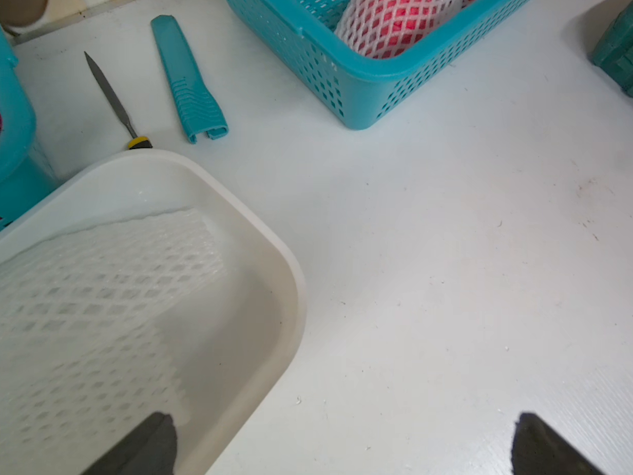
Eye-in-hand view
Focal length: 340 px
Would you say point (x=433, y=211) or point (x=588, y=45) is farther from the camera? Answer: Point (x=588, y=45)
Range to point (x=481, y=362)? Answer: 24 cm
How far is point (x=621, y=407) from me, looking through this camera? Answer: 23 cm
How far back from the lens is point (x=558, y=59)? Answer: 34 cm
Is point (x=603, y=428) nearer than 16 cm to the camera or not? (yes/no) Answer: No
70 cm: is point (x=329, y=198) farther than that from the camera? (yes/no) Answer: No
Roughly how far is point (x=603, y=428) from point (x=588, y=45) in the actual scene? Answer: 36 cm
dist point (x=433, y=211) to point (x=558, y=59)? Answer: 23 cm
